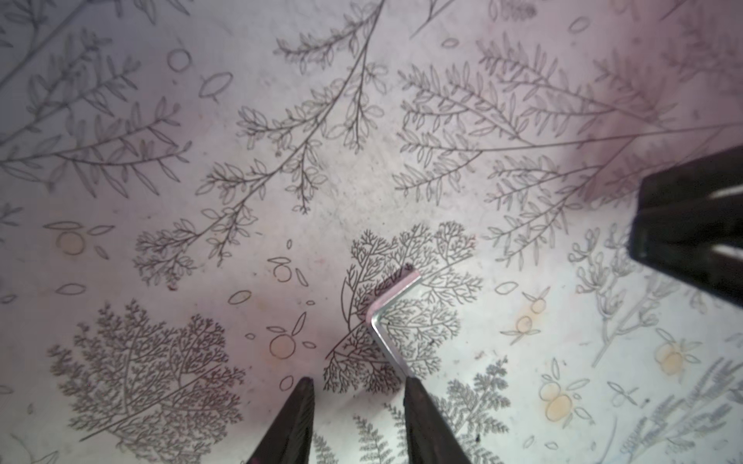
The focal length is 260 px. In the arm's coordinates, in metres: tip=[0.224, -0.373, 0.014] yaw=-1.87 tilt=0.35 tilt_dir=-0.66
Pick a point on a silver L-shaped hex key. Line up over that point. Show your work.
Silver L-shaped hex key: at (383, 303)
Going straight down, the gripper lands at: (356, 382)
Offset right in the image ≈ 0.010 m
Offset up in the image ≈ 0.029 m
Image right, in the arm's axes = (cos(yaw), sin(yaw)) = (cos(-1.87), sin(-1.87)) = (-0.295, -0.956)
Image up, in the arm's axes = (-sin(yaw), cos(yaw)) = (0.956, -0.295)
Move = offset right × image right + offset up × image up = 0.010 × (-0.295, -0.956) + 0.029 × (0.956, -0.295) = (0.025, -0.018) m
New position = tip + move = (0.224, -0.373) + (0.025, -0.018) = (0.249, -0.391) m
Length of the move = √(0.025² + (-0.018)²) = 0.031 m
Lined up to begin with (within 0.02 m)? 0.031 ≥ 0.02, so no
